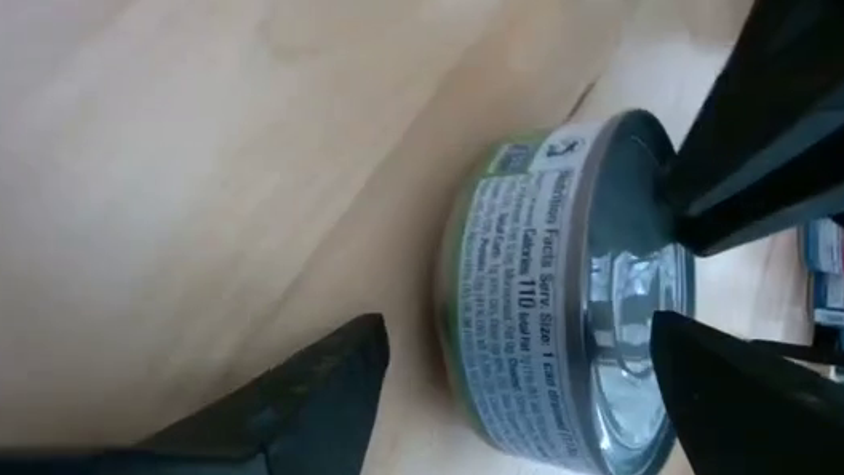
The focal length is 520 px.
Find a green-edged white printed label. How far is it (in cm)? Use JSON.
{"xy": [513, 256], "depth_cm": 9.9}
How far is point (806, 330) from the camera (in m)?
0.494
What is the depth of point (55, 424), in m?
0.065
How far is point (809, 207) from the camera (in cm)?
12.9
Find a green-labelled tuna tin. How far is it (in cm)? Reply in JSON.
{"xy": [563, 269], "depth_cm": 9.4}
